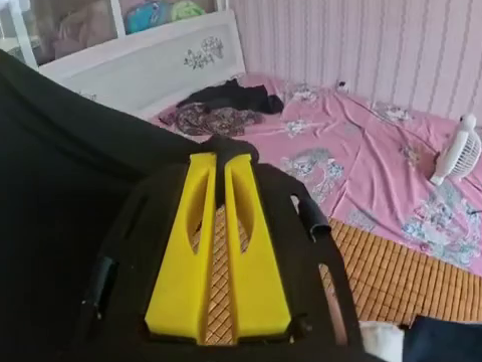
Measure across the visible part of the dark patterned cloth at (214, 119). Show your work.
Real size ≈ 58.3 cm
Endpoints: (160, 119), (261, 119)
Apparent size = 261 - 160 = 101 px
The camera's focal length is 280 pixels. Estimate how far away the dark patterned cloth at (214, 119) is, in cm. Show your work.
Depth = focal length · real size / apparent size = 280 · 58.3 / 101 = 161.6 cm
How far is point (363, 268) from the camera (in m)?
0.75
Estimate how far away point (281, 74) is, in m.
2.00
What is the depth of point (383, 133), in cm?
132.1
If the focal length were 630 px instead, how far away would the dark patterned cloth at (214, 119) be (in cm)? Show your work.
Depth = focal length · real size / apparent size = 630 · 58.3 / 101 = 363.7 cm
